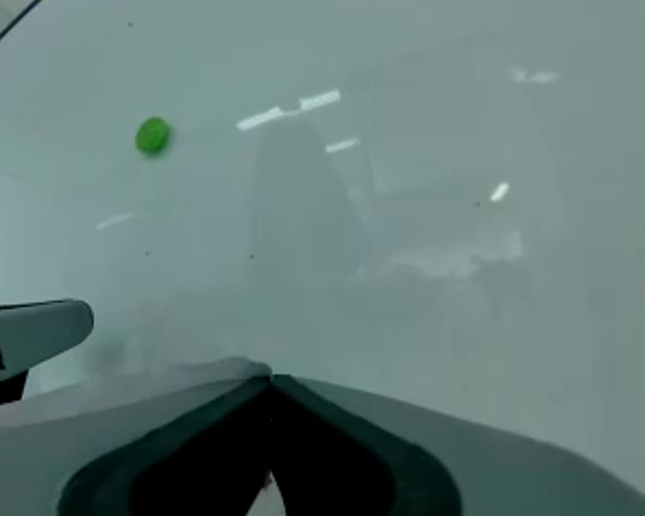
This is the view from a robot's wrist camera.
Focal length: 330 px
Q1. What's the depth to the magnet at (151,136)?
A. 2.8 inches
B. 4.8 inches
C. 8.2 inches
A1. C. 8.2 inches

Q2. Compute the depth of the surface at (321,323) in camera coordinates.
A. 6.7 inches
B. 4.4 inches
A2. A. 6.7 inches

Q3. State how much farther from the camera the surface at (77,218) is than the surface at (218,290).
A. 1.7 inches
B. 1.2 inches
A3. A. 1.7 inches

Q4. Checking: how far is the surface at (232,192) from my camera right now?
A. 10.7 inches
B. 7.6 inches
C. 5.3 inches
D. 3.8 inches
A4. B. 7.6 inches

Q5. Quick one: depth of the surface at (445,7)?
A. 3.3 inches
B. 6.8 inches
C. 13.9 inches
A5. B. 6.8 inches

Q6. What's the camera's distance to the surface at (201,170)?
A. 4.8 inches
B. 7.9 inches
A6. B. 7.9 inches

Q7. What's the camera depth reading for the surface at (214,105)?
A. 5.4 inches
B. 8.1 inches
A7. B. 8.1 inches

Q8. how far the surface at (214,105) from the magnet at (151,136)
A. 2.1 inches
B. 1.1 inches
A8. A. 2.1 inches

